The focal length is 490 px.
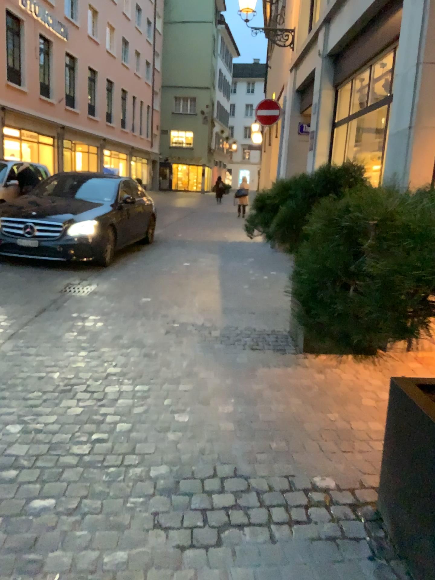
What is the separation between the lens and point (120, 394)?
3.03 m

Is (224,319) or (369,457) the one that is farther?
(224,319)

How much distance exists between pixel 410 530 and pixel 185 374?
1.96m

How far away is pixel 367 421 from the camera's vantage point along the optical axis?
2.73 m

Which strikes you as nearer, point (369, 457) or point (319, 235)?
point (319, 235)

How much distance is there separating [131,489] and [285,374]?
1600 mm

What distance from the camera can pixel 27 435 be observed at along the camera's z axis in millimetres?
2500

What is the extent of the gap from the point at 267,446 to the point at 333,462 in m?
0.33

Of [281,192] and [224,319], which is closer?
[281,192]

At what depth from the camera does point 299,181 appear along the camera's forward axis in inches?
150

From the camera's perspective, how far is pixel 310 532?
1.87 metres

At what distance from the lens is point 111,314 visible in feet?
15.8

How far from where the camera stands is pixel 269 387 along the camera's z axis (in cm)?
319

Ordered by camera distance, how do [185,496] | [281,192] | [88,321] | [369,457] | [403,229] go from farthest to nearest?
[88,321]
[281,192]
[369,457]
[185,496]
[403,229]

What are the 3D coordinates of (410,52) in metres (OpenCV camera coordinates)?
(1.46, -1.75, 3.67)

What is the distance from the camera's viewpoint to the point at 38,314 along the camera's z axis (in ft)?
15.6

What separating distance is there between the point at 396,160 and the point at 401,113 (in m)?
0.36

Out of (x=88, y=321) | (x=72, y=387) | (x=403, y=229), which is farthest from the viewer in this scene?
(x=88, y=321)

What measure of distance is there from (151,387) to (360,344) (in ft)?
6.34

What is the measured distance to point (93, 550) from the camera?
5.69 ft

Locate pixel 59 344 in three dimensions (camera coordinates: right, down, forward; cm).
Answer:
(-127, 49, 392)

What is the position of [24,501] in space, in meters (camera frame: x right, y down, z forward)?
(-0.79, 0.89, 2.00)

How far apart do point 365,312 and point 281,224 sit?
2.52m
